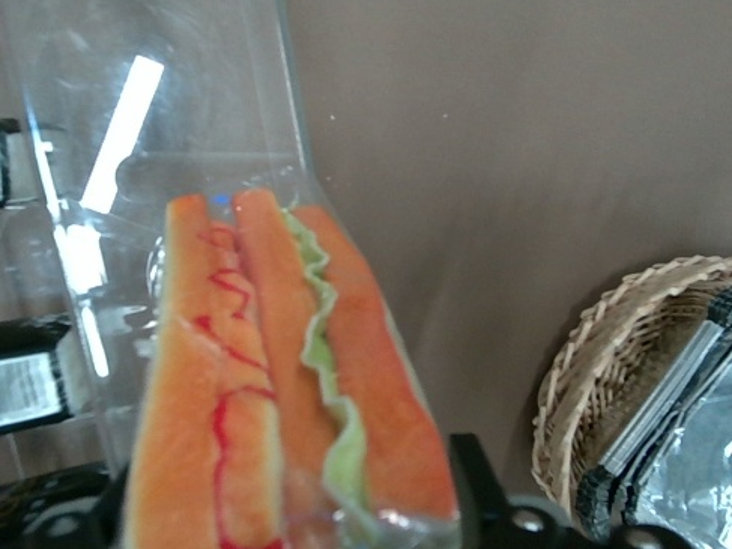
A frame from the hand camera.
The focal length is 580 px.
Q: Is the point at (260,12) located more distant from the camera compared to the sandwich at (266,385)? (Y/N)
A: Y
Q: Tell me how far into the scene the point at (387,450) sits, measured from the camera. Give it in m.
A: 0.10
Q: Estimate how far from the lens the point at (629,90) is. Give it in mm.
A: 341
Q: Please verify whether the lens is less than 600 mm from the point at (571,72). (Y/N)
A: Y
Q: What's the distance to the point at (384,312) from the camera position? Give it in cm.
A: 13
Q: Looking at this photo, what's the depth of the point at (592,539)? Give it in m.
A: 0.31
